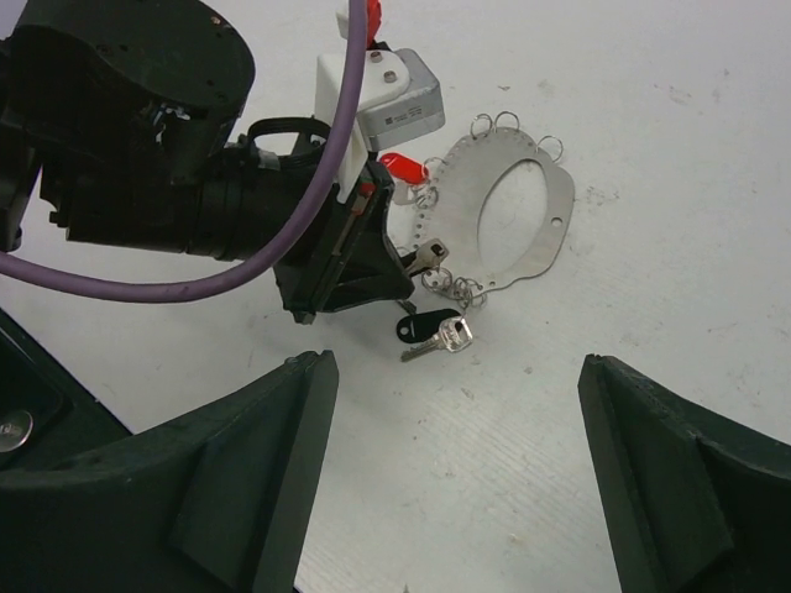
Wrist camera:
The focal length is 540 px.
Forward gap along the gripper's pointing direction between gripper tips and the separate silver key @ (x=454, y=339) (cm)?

14.2 cm.

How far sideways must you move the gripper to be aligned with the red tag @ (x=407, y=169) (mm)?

48 mm to the left.

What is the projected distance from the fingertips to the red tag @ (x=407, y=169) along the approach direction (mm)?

296 mm.

